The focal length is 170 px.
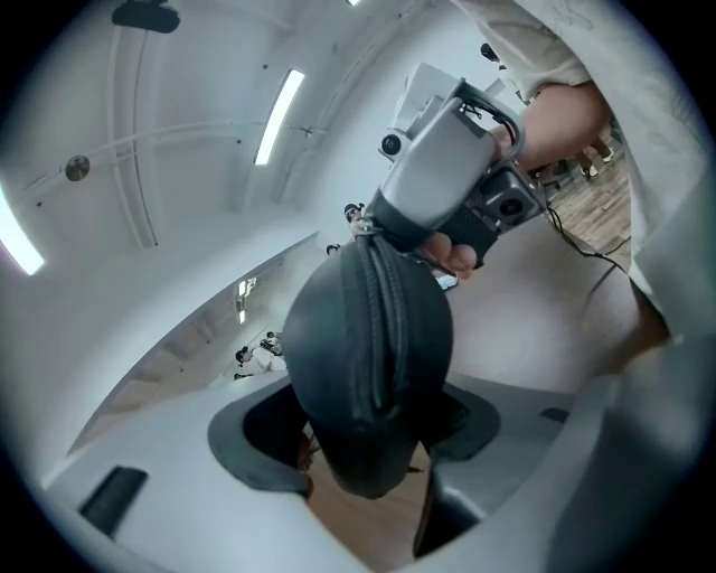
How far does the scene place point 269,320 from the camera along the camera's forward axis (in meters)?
5.616

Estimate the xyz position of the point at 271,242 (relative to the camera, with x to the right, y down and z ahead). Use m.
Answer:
(-1.499, -0.780, 2.758)

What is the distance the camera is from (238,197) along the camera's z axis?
94.41 inches

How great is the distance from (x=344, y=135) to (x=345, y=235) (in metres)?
1.944

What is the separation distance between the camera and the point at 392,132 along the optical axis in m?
0.108

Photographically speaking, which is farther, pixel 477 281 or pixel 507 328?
pixel 477 281

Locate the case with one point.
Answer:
[369, 358]

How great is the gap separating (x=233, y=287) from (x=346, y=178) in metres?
2.698

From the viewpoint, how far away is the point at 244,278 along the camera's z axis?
2.307 meters

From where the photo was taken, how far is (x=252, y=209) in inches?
110.33

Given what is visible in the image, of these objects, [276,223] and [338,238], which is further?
[338,238]

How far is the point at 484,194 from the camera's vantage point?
98mm

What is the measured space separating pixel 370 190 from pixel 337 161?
2.777 feet

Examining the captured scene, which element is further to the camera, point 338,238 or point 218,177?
point 338,238

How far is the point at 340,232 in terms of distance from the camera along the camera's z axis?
140.27 inches

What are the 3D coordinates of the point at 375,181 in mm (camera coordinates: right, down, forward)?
(345, -1869, 2727)

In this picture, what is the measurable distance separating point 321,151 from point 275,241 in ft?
6.295

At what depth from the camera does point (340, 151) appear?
8.431ft
